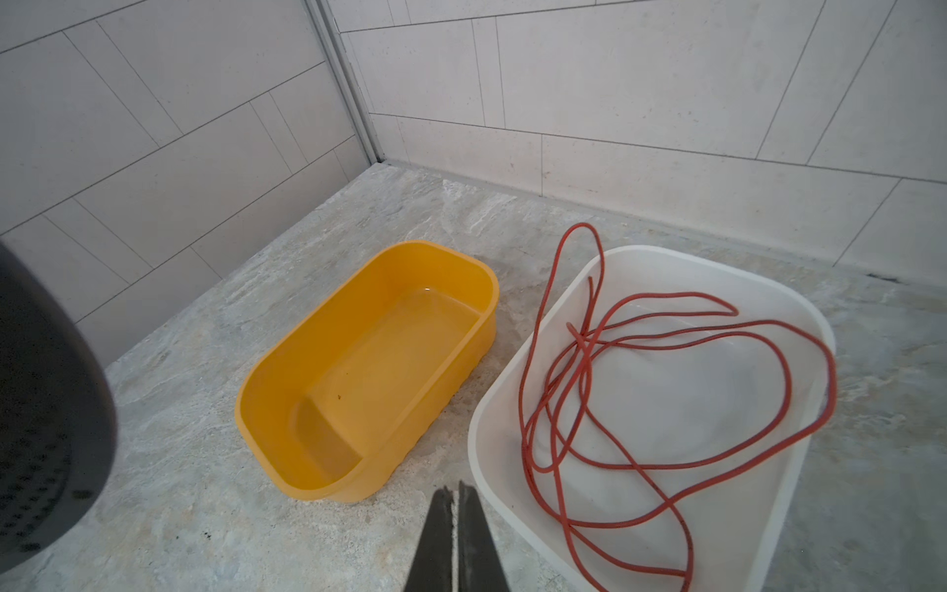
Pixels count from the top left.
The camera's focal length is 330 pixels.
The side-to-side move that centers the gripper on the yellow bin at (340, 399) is 5 in left.
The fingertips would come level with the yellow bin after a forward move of 8 in.
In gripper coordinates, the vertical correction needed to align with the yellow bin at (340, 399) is 5 in down.
